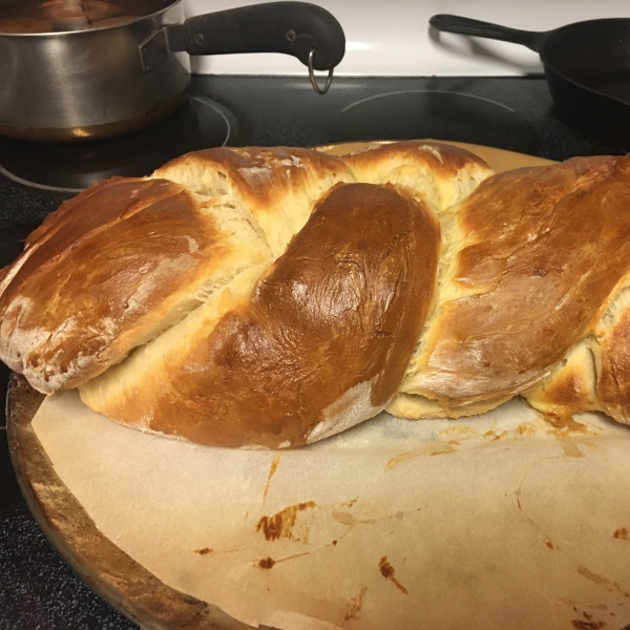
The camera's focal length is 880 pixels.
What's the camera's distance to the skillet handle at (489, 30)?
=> 86.4cm
